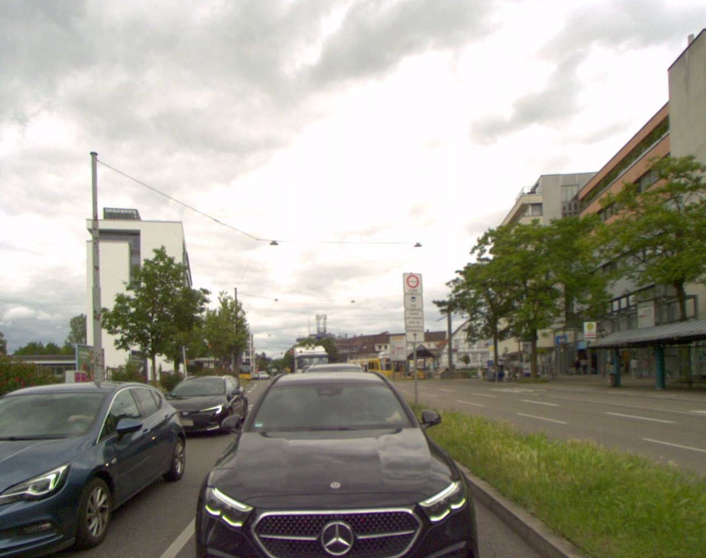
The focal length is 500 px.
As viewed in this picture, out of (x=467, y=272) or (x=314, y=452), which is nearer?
(x=314, y=452)

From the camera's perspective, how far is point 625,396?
82.1 ft

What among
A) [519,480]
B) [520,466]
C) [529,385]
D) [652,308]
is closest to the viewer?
[519,480]

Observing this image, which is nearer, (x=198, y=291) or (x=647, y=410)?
(x=647, y=410)

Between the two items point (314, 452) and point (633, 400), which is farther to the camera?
point (633, 400)

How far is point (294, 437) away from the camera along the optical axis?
5.26 meters

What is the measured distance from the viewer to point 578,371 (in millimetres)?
48334

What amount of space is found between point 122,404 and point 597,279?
34227 mm

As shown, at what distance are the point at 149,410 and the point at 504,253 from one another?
38.5 meters

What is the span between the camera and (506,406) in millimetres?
19659

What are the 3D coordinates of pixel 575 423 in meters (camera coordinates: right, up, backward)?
(6.41, -4.23, -14.38)

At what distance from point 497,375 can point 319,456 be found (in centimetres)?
4105

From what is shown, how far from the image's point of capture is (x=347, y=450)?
13.0 feet

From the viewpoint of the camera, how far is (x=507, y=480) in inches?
219

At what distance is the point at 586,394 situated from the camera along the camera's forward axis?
2710 centimetres

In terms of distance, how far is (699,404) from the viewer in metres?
20.9

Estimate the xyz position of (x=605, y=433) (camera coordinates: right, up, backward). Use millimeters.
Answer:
(6159, -3843, -12210)

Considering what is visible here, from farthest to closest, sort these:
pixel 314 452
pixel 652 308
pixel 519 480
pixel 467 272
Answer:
pixel 467 272 → pixel 652 308 → pixel 519 480 → pixel 314 452

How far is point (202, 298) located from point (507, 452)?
25.2 metres

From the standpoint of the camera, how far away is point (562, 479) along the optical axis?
532 cm

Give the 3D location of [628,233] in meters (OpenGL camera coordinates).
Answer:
(14.72, 2.14, -28.87)

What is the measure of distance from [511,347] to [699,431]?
61.9 meters

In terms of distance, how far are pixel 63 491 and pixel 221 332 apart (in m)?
43.1
